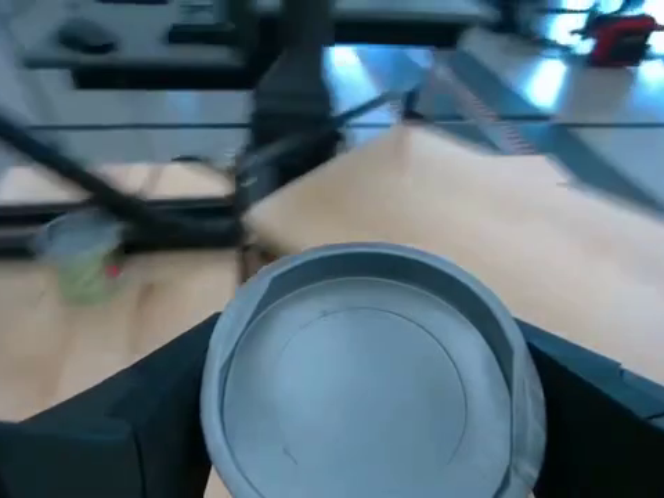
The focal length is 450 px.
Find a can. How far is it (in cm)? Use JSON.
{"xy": [365, 363], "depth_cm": 9.6}
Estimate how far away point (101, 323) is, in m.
0.39
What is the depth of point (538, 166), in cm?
34.4
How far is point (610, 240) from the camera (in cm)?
27.9
